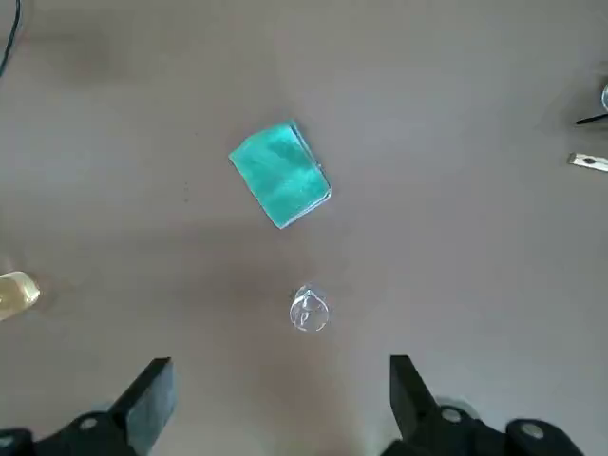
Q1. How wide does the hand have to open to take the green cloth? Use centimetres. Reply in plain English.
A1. To fit around the green cloth, the fingers should spread 11 centimetres.

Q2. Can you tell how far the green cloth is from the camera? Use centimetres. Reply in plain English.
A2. From the viewpoint of this photo, the green cloth is 58 centimetres away.

